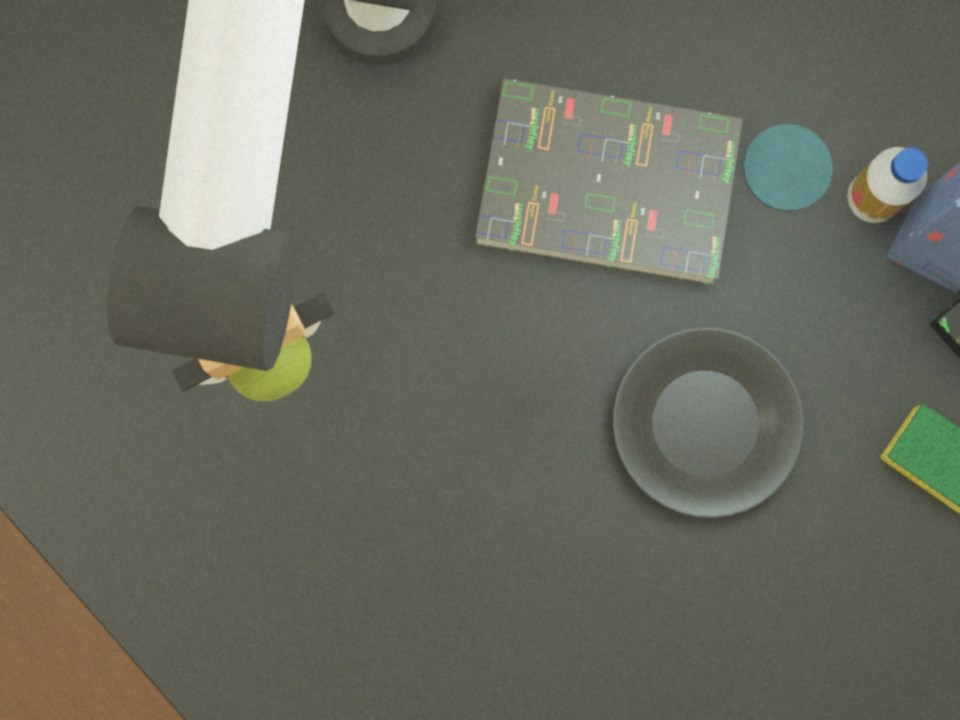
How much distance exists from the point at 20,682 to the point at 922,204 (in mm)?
1546

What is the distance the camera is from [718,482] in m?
1.365

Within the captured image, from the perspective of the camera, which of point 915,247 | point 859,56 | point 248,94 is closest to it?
point 248,94

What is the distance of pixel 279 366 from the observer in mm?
1076

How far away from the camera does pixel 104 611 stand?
1355 millimetres

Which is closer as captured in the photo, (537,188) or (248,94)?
(248,94)

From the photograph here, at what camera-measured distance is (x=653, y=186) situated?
4.524 feet

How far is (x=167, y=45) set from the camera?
4.691ft

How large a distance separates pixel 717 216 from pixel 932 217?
203 mm

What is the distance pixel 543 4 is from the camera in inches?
56.55

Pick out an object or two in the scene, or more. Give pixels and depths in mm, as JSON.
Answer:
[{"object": "book", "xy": [609, 181], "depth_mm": 1379}, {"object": "plate", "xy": [708, 422], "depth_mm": 1376}]

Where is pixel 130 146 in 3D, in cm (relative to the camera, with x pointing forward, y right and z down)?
(141.6, -34.7, -21.2)

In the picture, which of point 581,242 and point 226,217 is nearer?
point 226,217

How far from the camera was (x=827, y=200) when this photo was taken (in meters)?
1.410

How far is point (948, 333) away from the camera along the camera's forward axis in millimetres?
1367

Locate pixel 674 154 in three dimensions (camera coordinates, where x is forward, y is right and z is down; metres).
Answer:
(1.383, 0.189, -0.199)

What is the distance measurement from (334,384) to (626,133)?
0.374m

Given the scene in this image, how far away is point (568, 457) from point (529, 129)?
32.0cm
